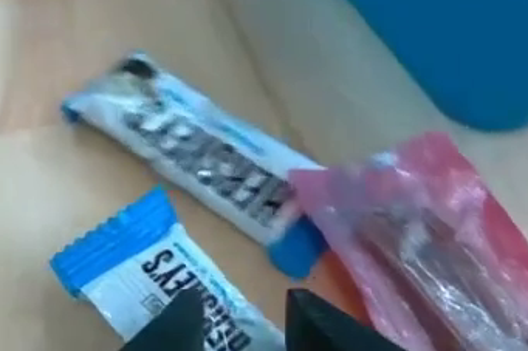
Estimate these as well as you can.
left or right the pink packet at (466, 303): right
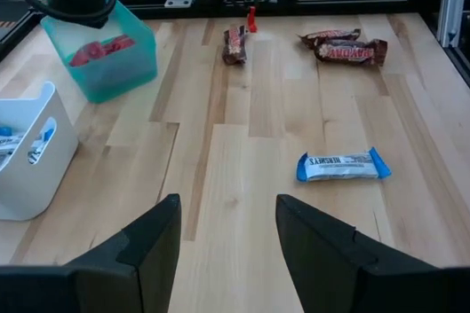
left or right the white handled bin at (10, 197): left
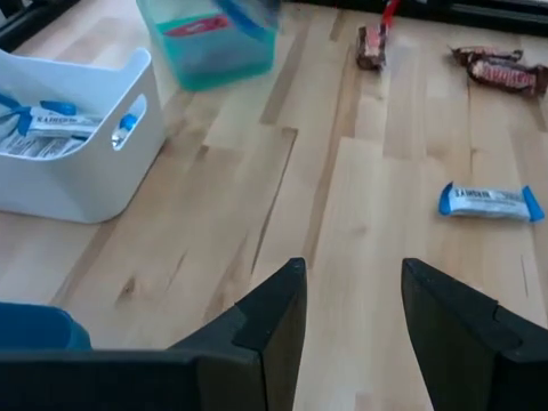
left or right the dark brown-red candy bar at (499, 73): right
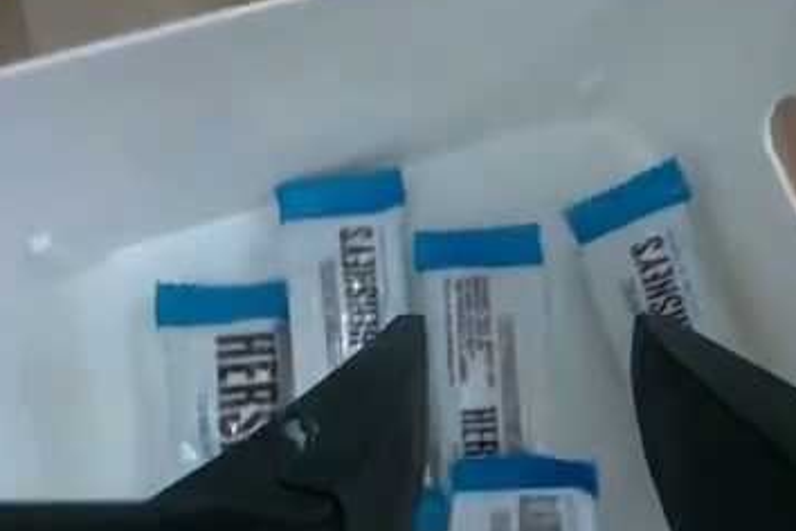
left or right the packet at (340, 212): left
